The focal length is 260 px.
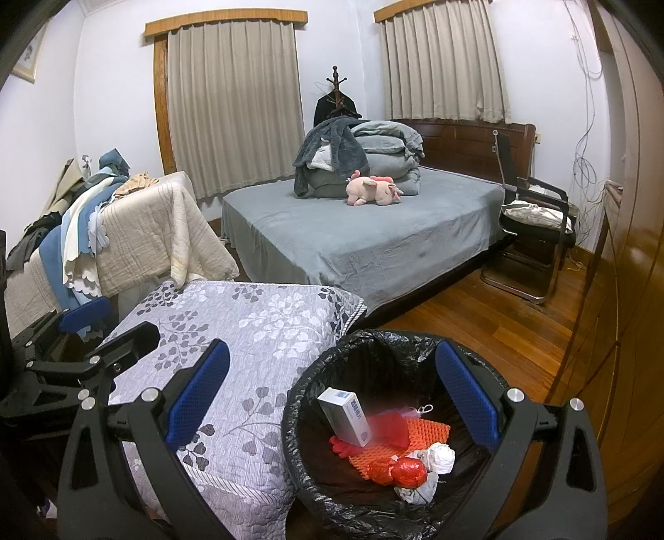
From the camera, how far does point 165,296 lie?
0.63 m

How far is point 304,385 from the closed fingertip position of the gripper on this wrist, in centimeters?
24.6

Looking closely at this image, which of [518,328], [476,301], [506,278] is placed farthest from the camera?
[506,278]

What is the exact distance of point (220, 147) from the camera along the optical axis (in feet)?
7.28

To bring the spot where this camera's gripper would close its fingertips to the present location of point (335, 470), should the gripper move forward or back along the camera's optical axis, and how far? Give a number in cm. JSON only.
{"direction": "forward", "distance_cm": 14.4}

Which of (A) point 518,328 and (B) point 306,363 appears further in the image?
(A) point 518,328

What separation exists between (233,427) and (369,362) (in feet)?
0.81

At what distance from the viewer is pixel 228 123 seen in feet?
7.01

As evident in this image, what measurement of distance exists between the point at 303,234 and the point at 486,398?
38.49 inches

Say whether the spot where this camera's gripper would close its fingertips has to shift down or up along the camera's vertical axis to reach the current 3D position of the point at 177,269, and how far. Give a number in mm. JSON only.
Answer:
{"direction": "up", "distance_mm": 45}

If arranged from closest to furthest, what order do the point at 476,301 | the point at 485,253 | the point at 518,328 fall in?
the point at 518,328, the point at 476,301, the point at 485,253

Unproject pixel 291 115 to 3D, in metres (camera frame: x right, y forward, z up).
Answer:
(-0.476, 2.462, 1.776)

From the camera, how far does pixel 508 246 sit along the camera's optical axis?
169.6 cm

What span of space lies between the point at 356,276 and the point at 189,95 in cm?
247.1

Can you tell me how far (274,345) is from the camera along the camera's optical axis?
0.46 m

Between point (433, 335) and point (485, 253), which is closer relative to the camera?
point (433, 335)

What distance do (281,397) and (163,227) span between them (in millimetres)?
637

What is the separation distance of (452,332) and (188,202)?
1.21m

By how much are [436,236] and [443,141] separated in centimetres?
168.1

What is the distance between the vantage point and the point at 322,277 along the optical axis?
845mm

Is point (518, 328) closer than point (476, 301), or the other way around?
point (518, 328)

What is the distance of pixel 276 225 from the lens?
1.18 m

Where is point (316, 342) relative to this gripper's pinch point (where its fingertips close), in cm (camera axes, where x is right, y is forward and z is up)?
(-3.3, 33.6, -9.6)

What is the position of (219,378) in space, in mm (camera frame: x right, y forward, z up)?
(-51, 99, -48)

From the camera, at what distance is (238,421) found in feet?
1.03

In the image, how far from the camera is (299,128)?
258.1 centimetres

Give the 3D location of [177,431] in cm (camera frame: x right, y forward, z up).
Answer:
(-5.4, 6.3, -5.5)
